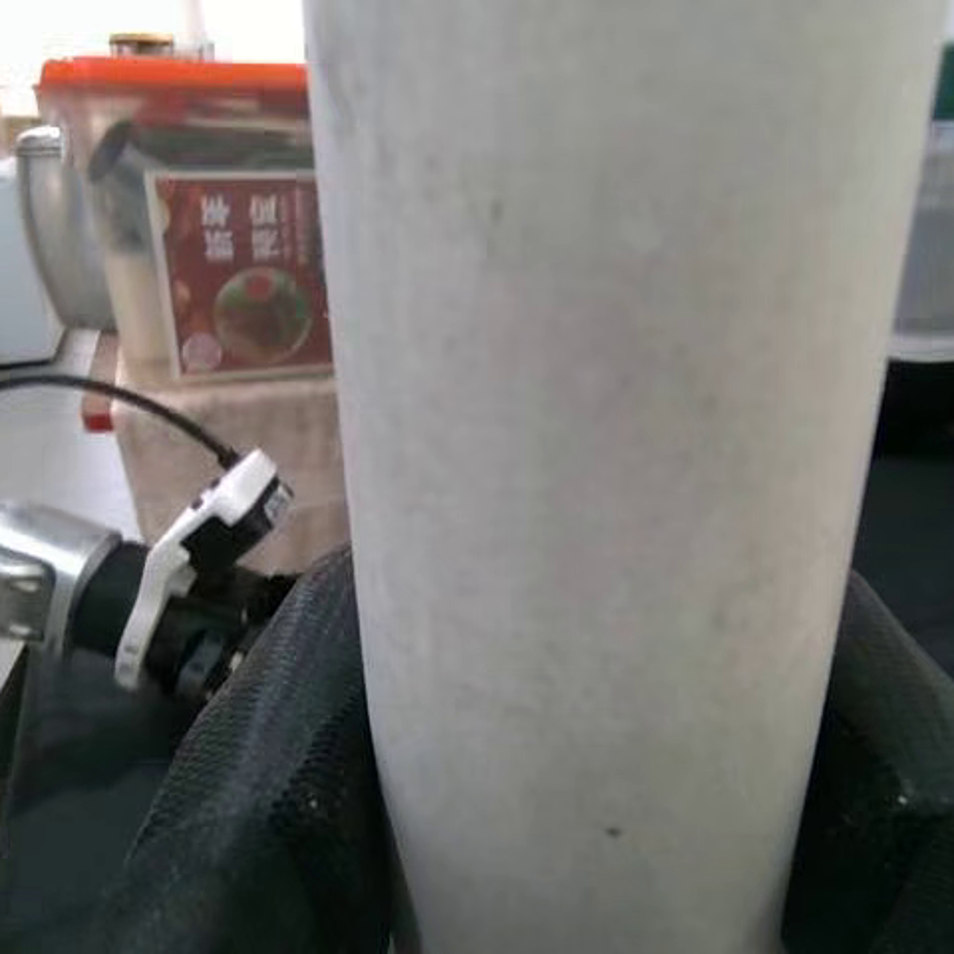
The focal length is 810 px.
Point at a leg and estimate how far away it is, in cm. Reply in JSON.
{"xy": [625, 456], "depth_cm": 5.1}
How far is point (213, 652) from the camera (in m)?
0.317
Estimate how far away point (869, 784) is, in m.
0.059
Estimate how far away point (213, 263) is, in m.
0.634
